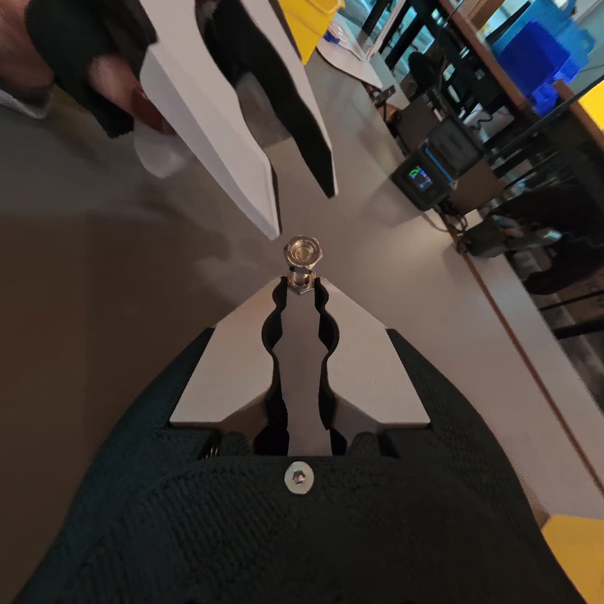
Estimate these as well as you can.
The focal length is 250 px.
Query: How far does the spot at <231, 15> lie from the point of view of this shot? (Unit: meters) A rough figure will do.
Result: 0.11 meters
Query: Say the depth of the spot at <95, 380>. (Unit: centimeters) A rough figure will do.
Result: 12 centimeters
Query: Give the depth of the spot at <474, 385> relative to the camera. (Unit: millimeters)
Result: 274 millimeters
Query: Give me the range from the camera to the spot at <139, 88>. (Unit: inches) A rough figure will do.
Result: 4 inches
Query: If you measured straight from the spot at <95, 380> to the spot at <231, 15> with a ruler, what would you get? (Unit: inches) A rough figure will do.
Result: 7 inches
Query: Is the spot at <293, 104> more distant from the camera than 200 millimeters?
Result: nope
